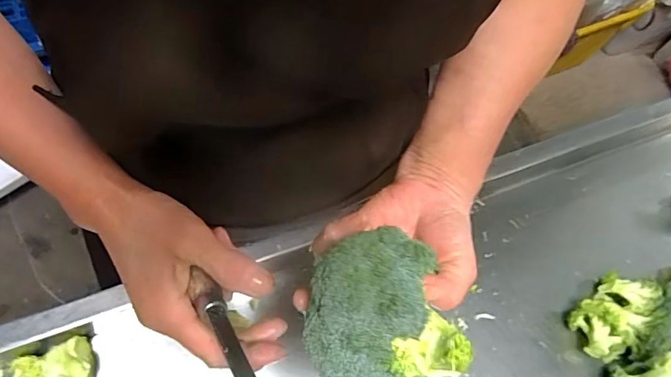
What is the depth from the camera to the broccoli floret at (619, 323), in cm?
42.2
